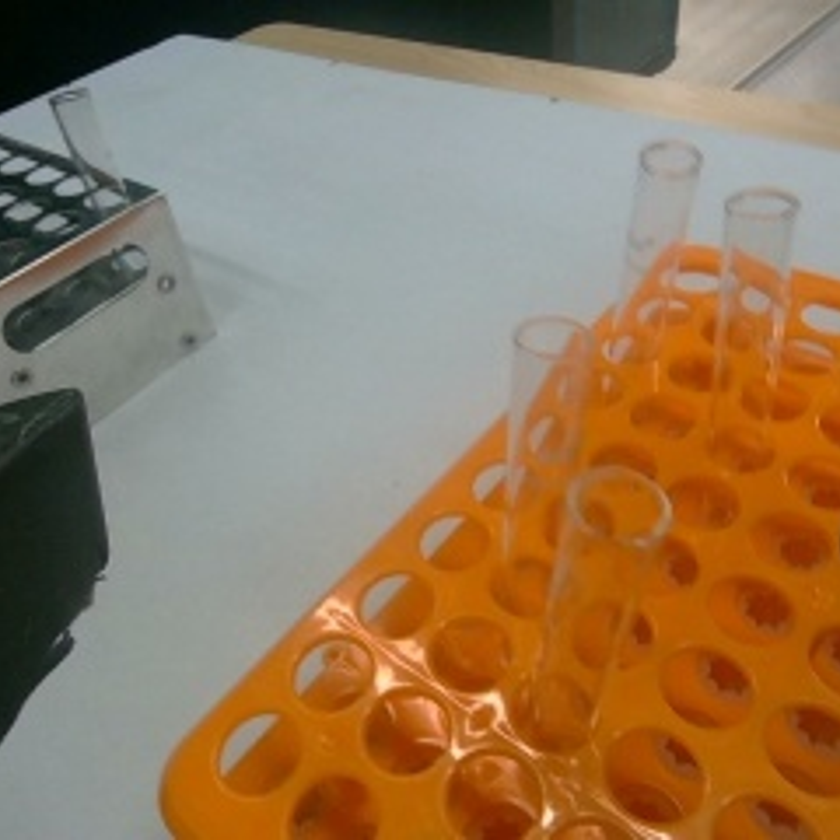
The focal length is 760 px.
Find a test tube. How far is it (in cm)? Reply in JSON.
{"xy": [761, 208], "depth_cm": 16.3}
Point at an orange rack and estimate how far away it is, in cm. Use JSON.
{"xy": [778, 705], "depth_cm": 15.3}
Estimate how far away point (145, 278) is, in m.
0.314
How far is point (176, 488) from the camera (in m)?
0.287
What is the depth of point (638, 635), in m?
0.174
